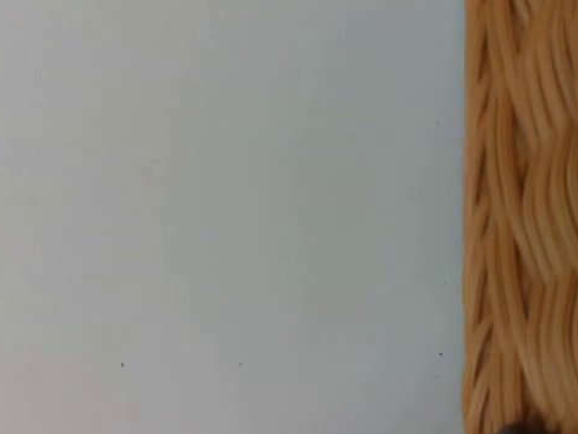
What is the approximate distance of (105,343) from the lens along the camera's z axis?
216 mm

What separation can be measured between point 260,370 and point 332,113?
8.6cm

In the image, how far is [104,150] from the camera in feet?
0.726

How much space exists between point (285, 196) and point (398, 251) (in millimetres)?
43

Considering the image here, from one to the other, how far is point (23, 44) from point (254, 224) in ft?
0.273

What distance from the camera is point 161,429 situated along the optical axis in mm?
219

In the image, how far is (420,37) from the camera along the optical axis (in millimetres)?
255

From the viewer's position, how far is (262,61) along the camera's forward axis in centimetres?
24.4

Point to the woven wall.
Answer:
[573,233]

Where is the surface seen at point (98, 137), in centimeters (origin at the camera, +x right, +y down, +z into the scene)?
(-5.5, -2.3, 22.1)

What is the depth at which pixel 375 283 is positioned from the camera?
0.247 m

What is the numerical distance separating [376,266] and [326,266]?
18 mm

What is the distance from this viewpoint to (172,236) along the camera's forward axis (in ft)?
0.744

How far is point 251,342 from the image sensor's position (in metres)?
0.234

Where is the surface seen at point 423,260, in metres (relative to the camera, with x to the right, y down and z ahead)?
(0.046, 0.015, 0.254)
